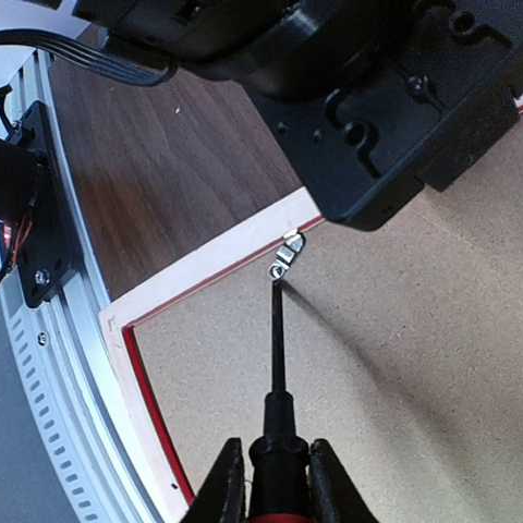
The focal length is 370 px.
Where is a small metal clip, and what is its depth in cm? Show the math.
Position in the image: (286, 255)
Opposite edges: (270, 276), (300, 233)
Size in the image = √((300 - 270)² + (276 - 233)²) = 52 px
Physical size ≈ 2.4 cm
Depth = focal length × physical size / size in the image = 370 × 2.4 / 52 = 17.1 cm
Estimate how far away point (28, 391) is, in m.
0.242
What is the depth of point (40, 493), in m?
0.226
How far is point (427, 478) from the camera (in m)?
0.129
